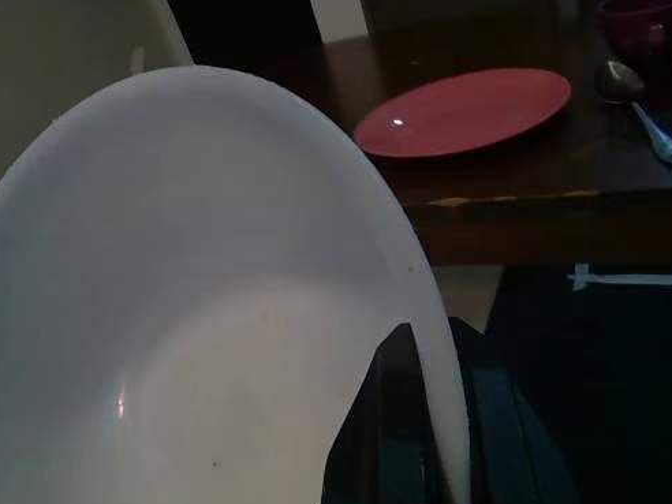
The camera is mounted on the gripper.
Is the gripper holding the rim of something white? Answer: Yes, it is.
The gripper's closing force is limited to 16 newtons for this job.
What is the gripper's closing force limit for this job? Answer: The closing force is limited to 16 newtons.
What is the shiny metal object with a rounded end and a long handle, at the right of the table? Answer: A spoon
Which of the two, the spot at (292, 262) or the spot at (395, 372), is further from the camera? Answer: the spot at (292, 262)
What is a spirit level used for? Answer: A spirit level is used to check whether a surface is level or upright.
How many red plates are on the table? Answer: There is one red plate on the table.
